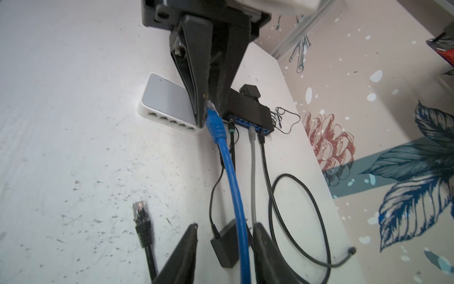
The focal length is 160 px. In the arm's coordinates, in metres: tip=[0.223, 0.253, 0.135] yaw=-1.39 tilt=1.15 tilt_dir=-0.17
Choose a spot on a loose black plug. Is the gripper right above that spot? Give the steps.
Loose black plug: pixel (141, 211)
Where the gripper would land: (154, 239)
Error right in the image: about -0.023 m
Error up in the image: about 0.025 m
Image right, in the arm's axes = (cos(yaw), sin(yaw)) = (cos(-1.39), sin(-1.39)) = (0.180, -0.984)
Image up, in the arm's axes = (-sin(yaw), cos(yaw)) = (0.984, 0.180)
Move = error right * image right + error up * image up = -0.023 * (0.180, -0.984) + 0.025 * (0.984, 0.180) = (0.020, 0.027) m
New position = tip + move = (0.223, 0.253) + (0.020, 0.027) = (0.243, 0.280) m
Distance to move = sqrt(0.020^2 + 0.027^2) = 0.034 m
Lined up (within 0.02 m)? 0.034 >= 0.02, so no
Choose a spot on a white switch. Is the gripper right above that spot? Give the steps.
White switch: pixel (167, 98)
Where the gripper would land: (154, 239)
Error right in the image: about -0.027 m (as if seen from straight overhead; perspective puts the point's pixel right of the landing spot)
Error up in the image: about 0.175 m
Image right, in the arm's axes = (cos(yaw), sin(yaw)) = (cos(-1.39), sin(-1.39)) = (0.180, -0.984)
Image up, in the arm's axes = (-sin(yaw), cos(yaw)) = (0.984, 0.180)
Move = error right * image right + error up * image up = -0.027 * (0.180, -0.984) + 0.175 * (0.984, 0.180) = (0.167, 0.058) m
New position = tip + move = (0.223, 0.253) + (0.167, 0.058) = (0.390, 0.311) m
Distance to move = sqrt(0.167^2 + 0.058^2) = 0.177 m
Lined up (within 0.02 m)? 0.177 >= 0.02, so no
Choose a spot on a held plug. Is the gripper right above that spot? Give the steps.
Held plug: pixel (214, 123)
Where the gripper would land: (154, 239)
Error right in the image: about -0.005 m (as if seen from straight overhead; perspective puts the point's pixel right of the landing spot)
Error up in the image: about 0.076 m
Image right, in the arm's axes = (cos(yaw), sin(yaw)) = (cos(-1.39), sin(-1.39)) = (0.180, -0.984)
Image up, in the arm's axes = (-sin(yaw), cos(yaw)) = (0.984, 0.180)
Move = error right * image right + error up * image up = -0.005 * (0.180, -0.984) + 0.076 * (0.984, 0.180) = (0.074, 0.019) m
New position = tip + move = (0.223, 0.253) + (0.074, 0.019) = (0.297, 0.272) m
Distance to move = sqrt(0.074^2 + 0.019^2) = 0.076 m
Lined up (within 0.02 m)? 0.076 >= 0.02, so no
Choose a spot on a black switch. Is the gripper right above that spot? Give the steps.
Black switch: pixel (247, 110)
Where the gripper would land: (154, 239)
Error right in the image: about 0.144 m
Error up in the image: about 0.237 m
Image right, in the arm's axes = (cos(yaw), sin(yaw)) = (cos(-1.39), sin(-1.39)) = (0.180, -0.984)
Image up, in the arm's axes = (-sin(yaw), cos(yaw)) = (0.984, 0.180)
Move = error right * image right + error up * image up = 0.144 * (0.180, -0.984) + 0.237 * (0.984, 0.180) = (0.259, -0.099) m
New position = tip + move = (0.223, 0.253) + (0.259, -0.099) = (0.482, 0.154) m
Distance to move = sqrt(0.259^2 + (-0.099)^2) = 0.277 m
Lined up (within 0.02 m)? 0.277 >= 0.02, so no
